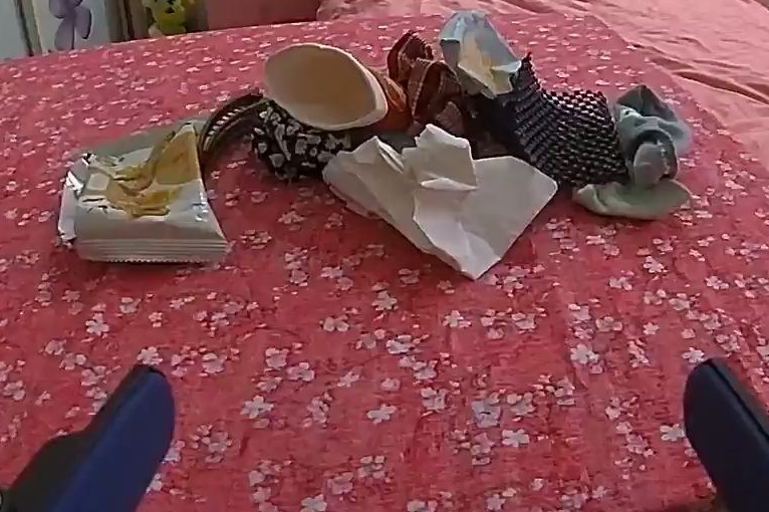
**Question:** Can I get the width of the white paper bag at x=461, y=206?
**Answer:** I'd say 58 mm.

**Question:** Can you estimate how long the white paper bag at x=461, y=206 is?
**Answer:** Approximately 96 mm.

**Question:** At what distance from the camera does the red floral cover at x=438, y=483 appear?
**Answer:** Somewhere near 213 mm.

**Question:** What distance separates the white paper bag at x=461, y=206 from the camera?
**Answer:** Roughly 327 mm from the viewpoint.

